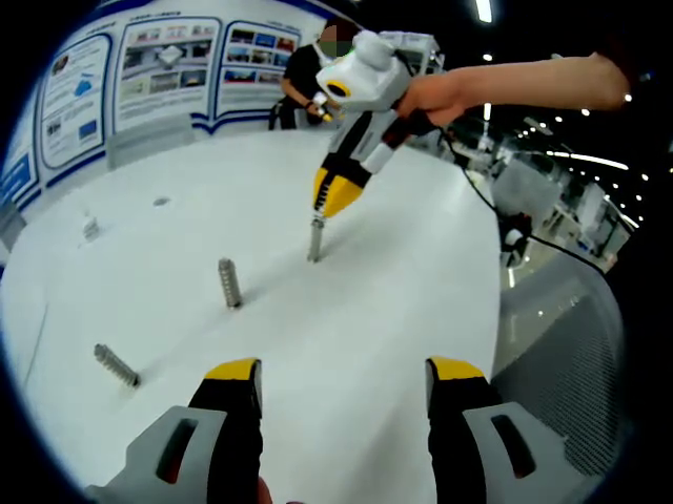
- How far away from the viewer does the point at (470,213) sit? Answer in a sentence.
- The distance from the camera to the point at (470,213) is 567 millimetres.
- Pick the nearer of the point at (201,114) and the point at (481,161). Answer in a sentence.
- Of the two, the point at (201,114) and the point at (481,161), the one nearest the camera is the point at (201,114).
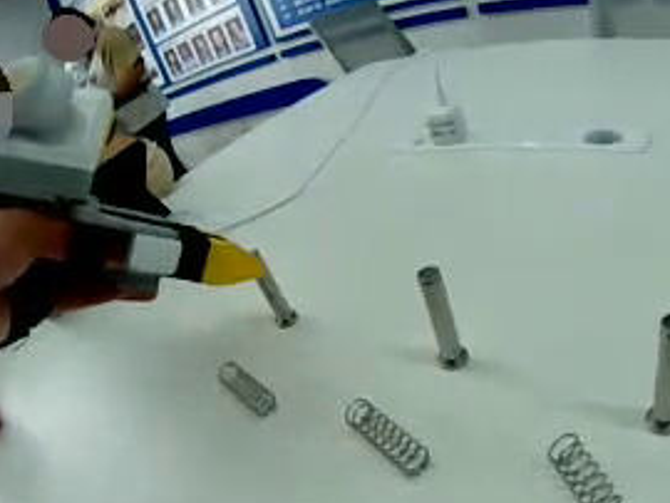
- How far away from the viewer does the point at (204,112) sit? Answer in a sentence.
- The distance from the camera to the point at (204,112) is 3595 millimetres.
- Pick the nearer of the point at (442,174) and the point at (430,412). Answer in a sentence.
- Of the two, the point at (442,174) and the point at (430,412), the one nearest the camera is the point at (430,412).
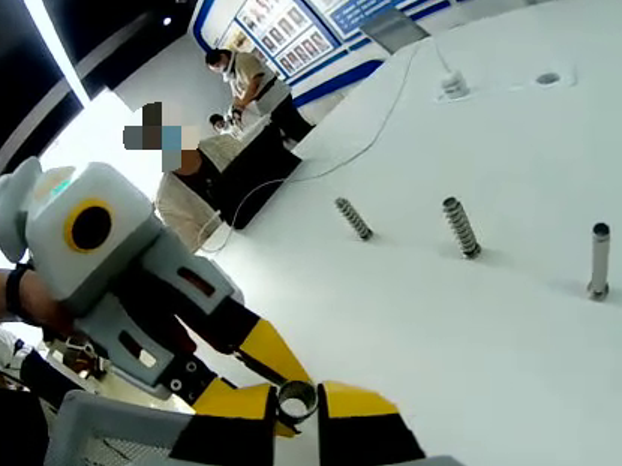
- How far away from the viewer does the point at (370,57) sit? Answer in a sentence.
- The distance from the camera to the point at (370,57) is 2526 millimetres.
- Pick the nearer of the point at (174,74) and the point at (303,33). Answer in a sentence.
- Of the two, the point at (174,74) and the point at (303,33), the one nearest the camera is the point at (303,33).
